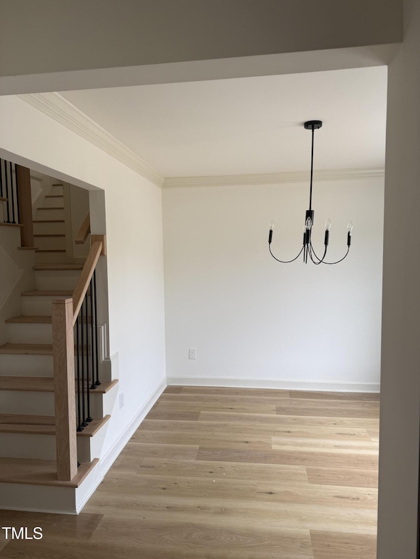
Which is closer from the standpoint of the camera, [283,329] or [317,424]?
[317,424]

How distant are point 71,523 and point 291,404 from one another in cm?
241

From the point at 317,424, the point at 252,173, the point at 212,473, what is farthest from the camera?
the point at 252,173

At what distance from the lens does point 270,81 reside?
6.17ft

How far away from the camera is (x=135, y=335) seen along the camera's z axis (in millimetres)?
3479

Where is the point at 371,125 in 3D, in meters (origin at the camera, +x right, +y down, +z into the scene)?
(1.10, -1.05, 2.59)

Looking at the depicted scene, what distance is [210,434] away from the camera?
3.32 metres

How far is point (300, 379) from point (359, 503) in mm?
1985

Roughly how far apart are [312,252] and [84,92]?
2.92 metres

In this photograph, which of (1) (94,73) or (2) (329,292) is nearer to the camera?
(1) (94,73)

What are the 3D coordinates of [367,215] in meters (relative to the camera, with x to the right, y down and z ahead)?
(1.70, -0.69, 4.10)

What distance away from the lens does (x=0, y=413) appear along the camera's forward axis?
2.71 metres

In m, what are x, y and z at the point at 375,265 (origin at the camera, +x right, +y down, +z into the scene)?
(1.81, -0.15, 4.14)

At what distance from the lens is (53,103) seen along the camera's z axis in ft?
6.70

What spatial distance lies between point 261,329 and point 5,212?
2.88m

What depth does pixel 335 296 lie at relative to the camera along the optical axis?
4.23m

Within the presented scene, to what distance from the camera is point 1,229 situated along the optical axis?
3.20 m

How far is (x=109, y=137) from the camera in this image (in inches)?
108

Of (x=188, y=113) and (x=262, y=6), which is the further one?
(x=188, y=113)

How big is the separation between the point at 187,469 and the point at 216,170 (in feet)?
9.15

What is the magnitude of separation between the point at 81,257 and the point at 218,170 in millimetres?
1847

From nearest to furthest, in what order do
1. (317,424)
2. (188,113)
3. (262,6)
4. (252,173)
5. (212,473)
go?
(262,6) < (188,113) < (212,473) < (317,424) < (252,173)

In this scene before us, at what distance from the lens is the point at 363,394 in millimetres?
4227
